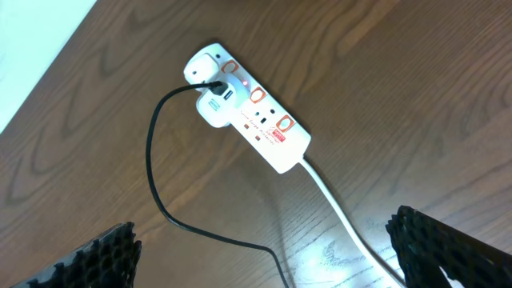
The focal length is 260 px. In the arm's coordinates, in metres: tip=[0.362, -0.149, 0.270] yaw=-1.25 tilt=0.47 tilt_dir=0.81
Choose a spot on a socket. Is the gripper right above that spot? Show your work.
Socket: at (252, 108)
Spot straight below the gripper: (300, 164)
Error right in the image ≈ -0.062 m
Error up in the image ≈ 0.076 m
Image right, in the arm's axes = (cos(yaw), sin(yaw)) = (cos(-1.25), sin(-1.25)) = (0.315, -0.949)
Image up, in the arm's axes = (-sin(yaw), cos(yaw)) = (0.949, 0.315)
Move = error right · image right + error up · image up = -0.062 · (0.315, -0.949) + 0.076 · (0.949, 0.315) = (0.053, 0.083) m
Goal = tip + move = (0.362, -0.149) + (0.053, 0.083) = (0.415, -0.066) m
Distance to move = √(0.053² + 0.083²) = 0.098 m
Lined up (within 0.02 m)? 0.098 ≥ 0.02, so no
